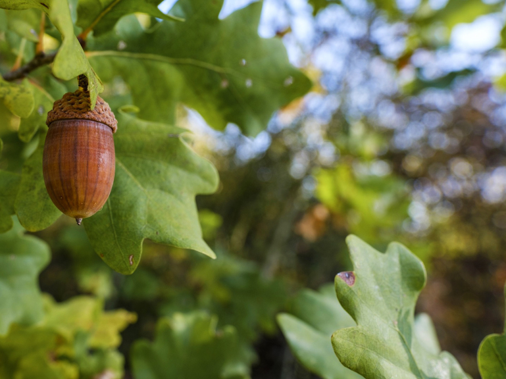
The distance from the camera to the acorn at (79,153) is 9.8 cm.
Of the spot at (385,281) and the acorn cap at (81,109), the one with the larger depth is the spot at (385,281).
The photo places the spot at (155,188) at a depth of 11.3 cm.
From the viewpoint of this photo, the spot at (272,81) is 14.8 cm away.
By my estimate, the spot at (71,198) is 9.6 cm from the camera.
